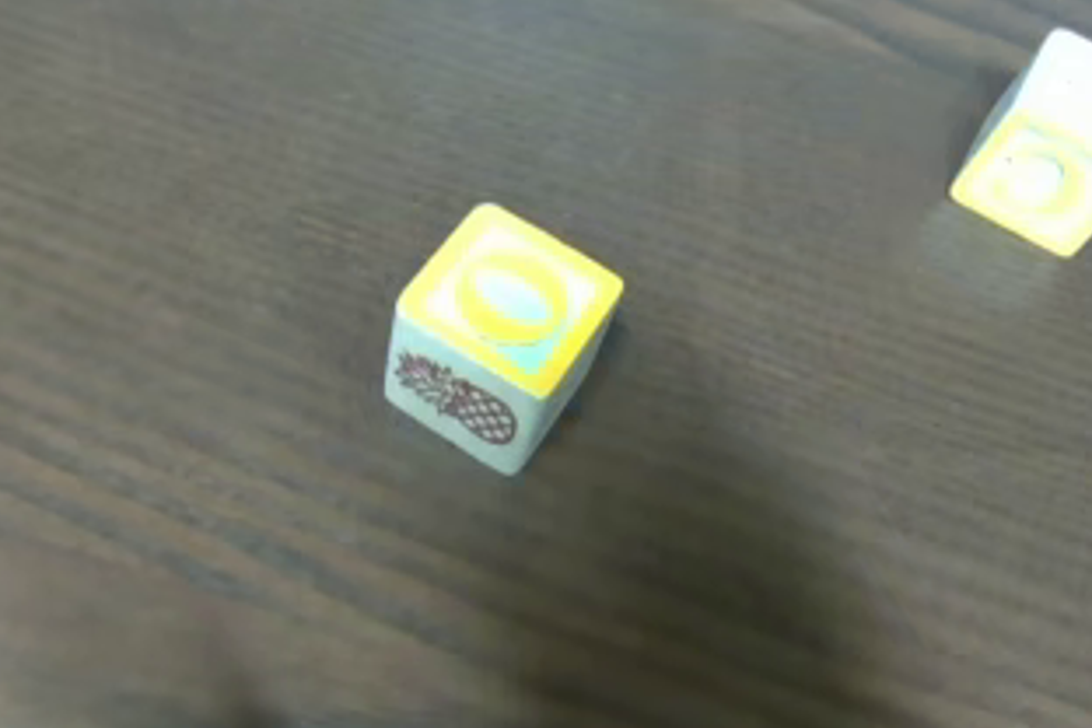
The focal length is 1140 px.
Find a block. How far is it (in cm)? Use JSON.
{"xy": [509, 299], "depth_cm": 19.2}
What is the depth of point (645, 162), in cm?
25.2
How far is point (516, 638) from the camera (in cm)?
19.4
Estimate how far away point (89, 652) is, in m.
0.18
